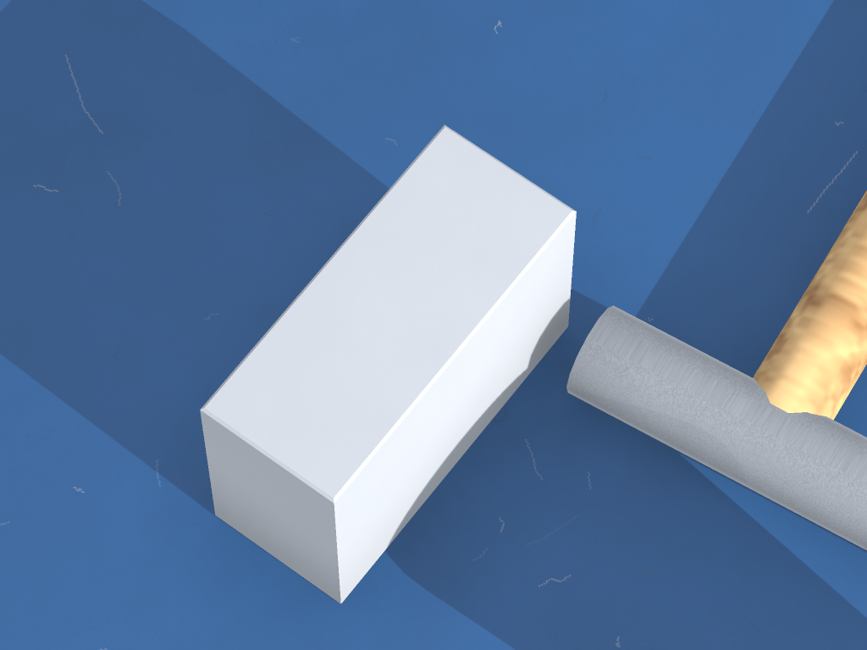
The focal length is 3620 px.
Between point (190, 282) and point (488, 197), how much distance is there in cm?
11.0

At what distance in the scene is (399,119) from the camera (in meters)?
1.040

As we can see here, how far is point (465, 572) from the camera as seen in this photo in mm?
979

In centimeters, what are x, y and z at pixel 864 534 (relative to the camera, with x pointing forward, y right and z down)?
(96.5, 11.5, 5.6)

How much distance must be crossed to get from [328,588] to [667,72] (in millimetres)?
189

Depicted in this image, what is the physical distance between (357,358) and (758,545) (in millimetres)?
131

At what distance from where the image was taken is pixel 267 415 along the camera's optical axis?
922 millimetres

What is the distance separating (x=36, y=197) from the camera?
3.378 ft

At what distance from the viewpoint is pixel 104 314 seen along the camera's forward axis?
1.013m

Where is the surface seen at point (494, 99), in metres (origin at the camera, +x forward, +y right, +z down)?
(1.043, 0.018, -0.065)

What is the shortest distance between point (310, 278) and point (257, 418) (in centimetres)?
10.4

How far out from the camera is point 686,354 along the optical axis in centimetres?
98.0

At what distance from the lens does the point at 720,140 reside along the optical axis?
1.037 meters

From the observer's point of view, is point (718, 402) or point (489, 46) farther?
point (489, 46)

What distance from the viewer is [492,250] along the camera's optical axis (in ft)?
3.091

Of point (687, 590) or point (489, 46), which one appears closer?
point (687, 590)

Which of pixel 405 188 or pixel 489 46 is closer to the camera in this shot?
pixel 405 188

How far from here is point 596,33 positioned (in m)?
1.053

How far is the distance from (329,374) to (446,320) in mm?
34

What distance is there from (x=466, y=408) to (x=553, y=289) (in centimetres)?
4.0

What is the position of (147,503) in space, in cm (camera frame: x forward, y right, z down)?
(98.8, -7.8, 4.9)
